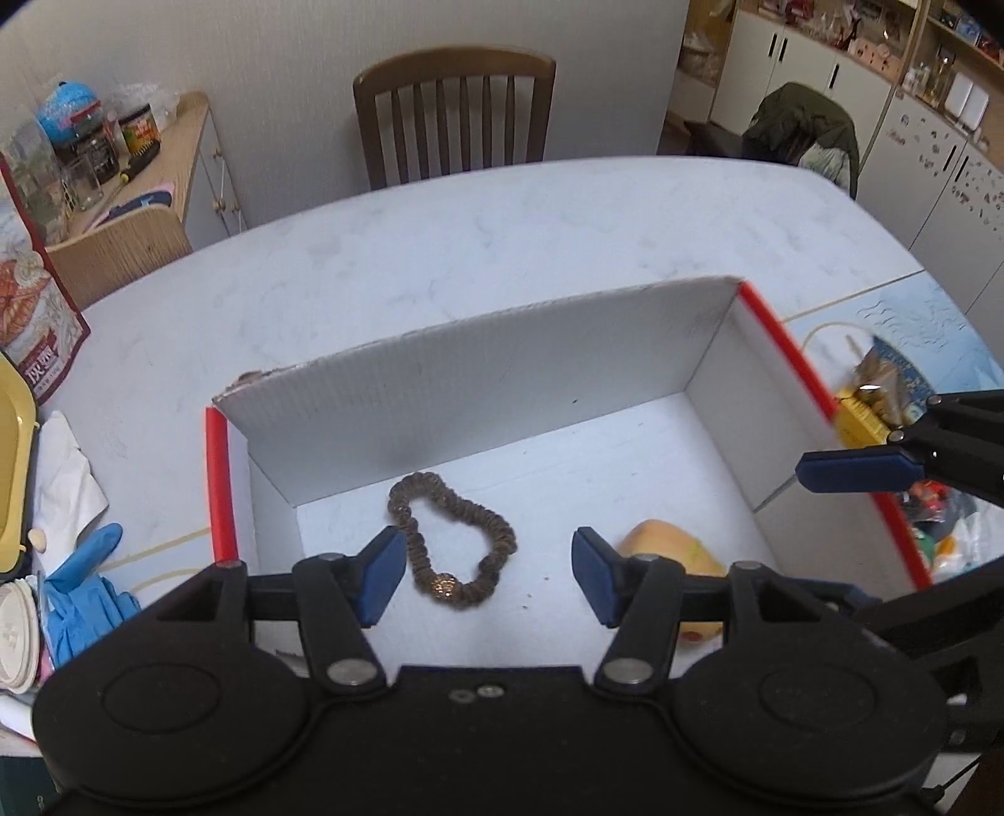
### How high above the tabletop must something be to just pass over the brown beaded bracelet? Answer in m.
Approximately 0.016 m

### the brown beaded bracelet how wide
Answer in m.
Approximately 0.070 m

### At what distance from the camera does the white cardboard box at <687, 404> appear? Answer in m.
Approximately 0.300 m

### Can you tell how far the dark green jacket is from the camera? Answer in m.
Approximately 1.110 m

